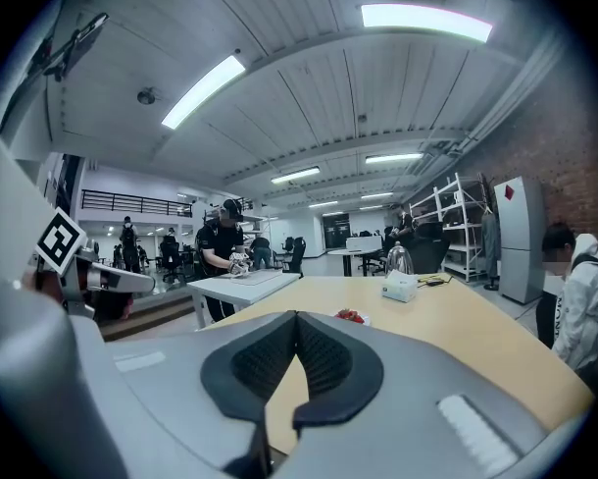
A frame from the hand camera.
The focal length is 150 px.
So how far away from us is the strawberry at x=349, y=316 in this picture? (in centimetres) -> approximately 44.0 cm
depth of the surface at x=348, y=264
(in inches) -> approximately 111.3 in
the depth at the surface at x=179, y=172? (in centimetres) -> approximately 253.8 cm
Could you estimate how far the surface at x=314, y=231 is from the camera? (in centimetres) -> approximately 512.8 cm
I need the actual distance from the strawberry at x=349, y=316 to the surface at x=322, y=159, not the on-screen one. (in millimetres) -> approximately 3464 mm
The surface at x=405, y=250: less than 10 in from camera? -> no
